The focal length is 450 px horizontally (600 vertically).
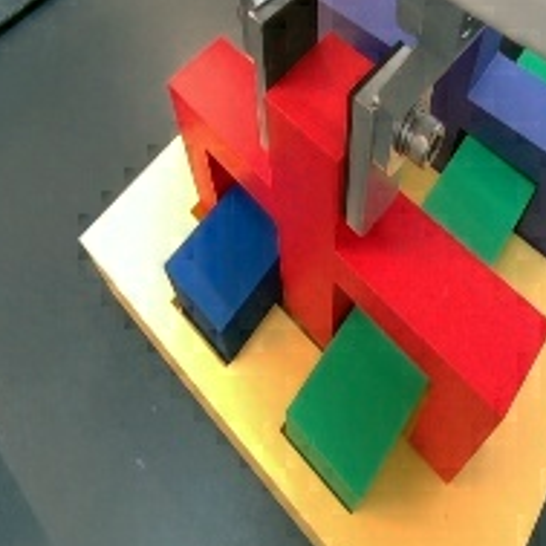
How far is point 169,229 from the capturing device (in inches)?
9.45

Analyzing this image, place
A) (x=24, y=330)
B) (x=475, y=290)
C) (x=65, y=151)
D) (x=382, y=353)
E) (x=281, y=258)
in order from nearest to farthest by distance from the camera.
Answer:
(x=475, y=290) → (x=382, y=353) → (x=281, y=258) → (x=24, y=330) → (x=65, y=151)

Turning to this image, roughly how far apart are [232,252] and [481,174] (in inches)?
4.72

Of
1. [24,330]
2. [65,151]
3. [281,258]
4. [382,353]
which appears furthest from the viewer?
[65,151]

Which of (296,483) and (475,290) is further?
(296,483)

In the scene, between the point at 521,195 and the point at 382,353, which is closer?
the point at 382,353

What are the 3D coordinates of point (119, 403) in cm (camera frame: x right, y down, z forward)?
(-8.7, 5.6, 26.5)

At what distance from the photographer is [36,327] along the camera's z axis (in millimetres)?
286

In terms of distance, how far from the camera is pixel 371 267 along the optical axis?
152 mm

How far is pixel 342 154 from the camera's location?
0.129 meters

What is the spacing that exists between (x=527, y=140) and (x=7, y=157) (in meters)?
0.341

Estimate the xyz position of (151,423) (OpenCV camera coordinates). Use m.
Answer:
(-0.068, 0.063, 0.259)

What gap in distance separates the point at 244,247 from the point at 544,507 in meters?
0.186

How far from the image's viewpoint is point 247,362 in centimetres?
21.0

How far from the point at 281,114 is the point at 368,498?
122mm

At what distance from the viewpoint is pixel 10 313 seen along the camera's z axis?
0.291m

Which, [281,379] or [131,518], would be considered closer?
[281,379]

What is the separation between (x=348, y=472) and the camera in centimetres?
15.9

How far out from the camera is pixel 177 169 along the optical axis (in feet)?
0.836

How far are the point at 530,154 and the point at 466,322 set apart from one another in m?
0.093

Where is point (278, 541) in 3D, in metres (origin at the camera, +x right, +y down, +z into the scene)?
(0.003, 0.103, 0.232)

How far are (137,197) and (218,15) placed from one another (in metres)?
0.188

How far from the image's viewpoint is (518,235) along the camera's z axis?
0.225 meters
